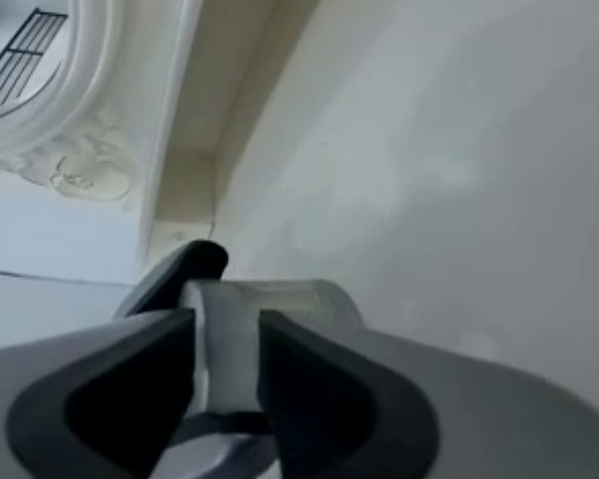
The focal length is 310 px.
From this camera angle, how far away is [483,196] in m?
0.106

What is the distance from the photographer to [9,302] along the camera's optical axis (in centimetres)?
75.0

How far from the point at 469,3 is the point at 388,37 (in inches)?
1.74

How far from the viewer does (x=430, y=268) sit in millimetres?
127

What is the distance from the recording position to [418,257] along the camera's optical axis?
132 millimetres

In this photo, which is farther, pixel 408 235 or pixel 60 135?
pixel 60 135

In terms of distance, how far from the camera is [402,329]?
0.458ft

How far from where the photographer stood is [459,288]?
0.117 m

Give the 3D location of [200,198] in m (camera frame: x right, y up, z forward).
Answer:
(-0.114, 0.045, 0.343)

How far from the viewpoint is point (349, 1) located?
144mm

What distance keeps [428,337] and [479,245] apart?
42mm

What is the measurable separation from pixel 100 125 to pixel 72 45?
115 mm

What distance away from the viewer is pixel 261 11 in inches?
8.63

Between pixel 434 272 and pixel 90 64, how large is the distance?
1.062 ft

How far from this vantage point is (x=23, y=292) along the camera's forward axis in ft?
2.558

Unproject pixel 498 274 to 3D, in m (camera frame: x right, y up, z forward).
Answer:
(0.067, -0.014, 0.104)

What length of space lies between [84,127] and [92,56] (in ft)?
0.359

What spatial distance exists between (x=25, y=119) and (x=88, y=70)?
11.5 cm

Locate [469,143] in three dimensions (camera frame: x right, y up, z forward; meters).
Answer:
(0.064, 0.032, 0.107)
